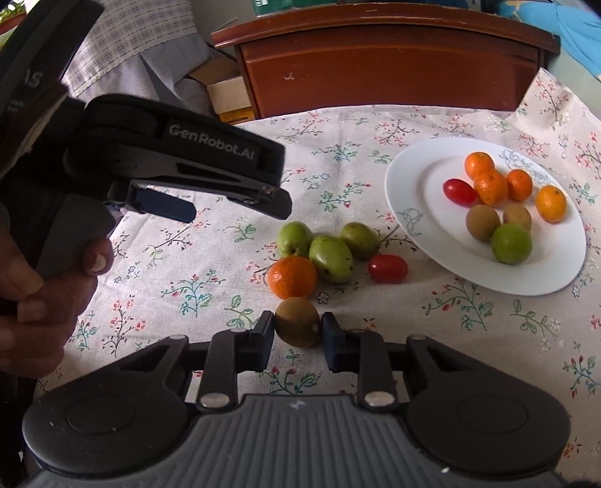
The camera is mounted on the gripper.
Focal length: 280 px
Estimate the distance between the camera and the spot at pixel x=149, y=343. -> approximately 188 mm
Checking: how far is the spot at pixel x=236, y=296 from my camera right now? -> approximately 202 mm
Depth to the spot at pixel x=340, y=247, please. -> approximately 186 mm
Which is closest to the camera between the spot at pixel x=439, y=357 and the spot at pixel x=444, y=110? -> the spot at pixel x=439, y=357
what is distance between the spot at pixel x=236, y=296 and the spot at pixel x=340, y=23 -> approximately 333 mm
Give me the depth of the spot at pixel x=340, y=23. -> approximately 256 mm
So how far is the spot at pixel x=439, y=357 from the spot at pixel x=444, y=110? -> approximately 378 mm
